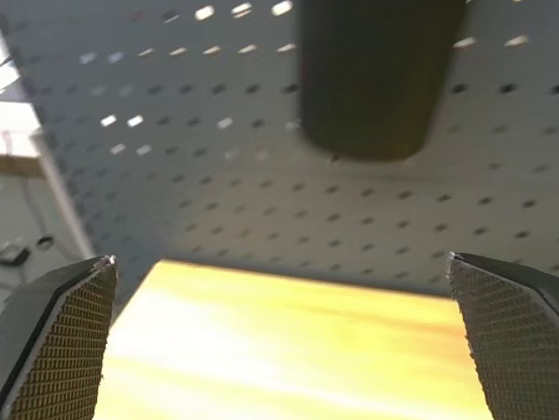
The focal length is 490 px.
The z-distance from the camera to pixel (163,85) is 33 centimeters.
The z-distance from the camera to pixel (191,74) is 31 centimeters.
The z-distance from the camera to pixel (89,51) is 33 centimeters.
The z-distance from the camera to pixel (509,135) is 29 centimeters.
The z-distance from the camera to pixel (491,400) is 9 centimeters.
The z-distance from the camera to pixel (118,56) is 32 centimeters.
